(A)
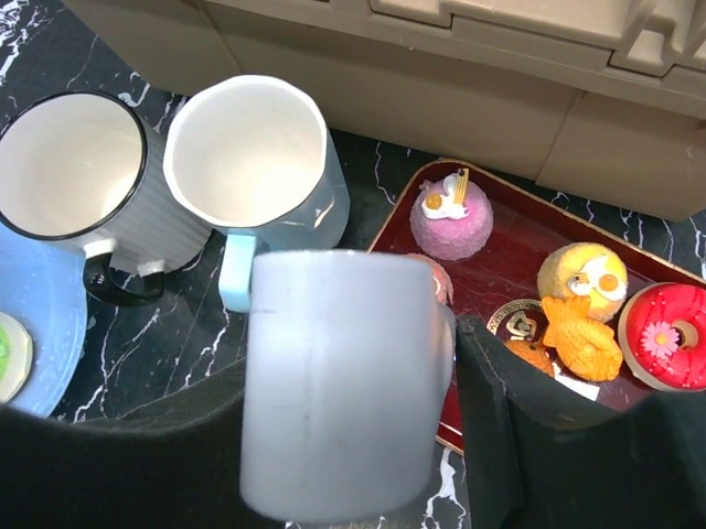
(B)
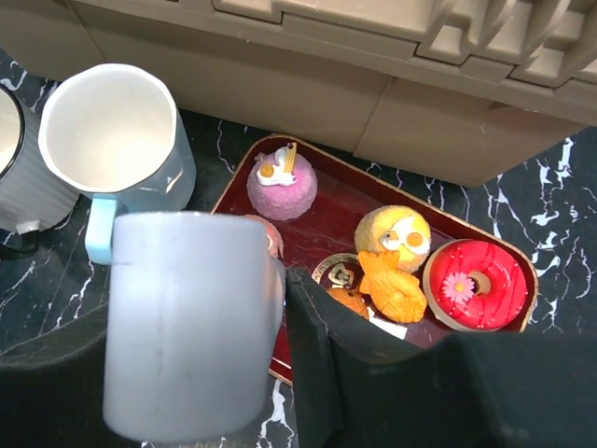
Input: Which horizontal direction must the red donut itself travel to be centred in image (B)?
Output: left
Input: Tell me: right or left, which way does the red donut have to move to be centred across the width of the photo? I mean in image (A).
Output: left
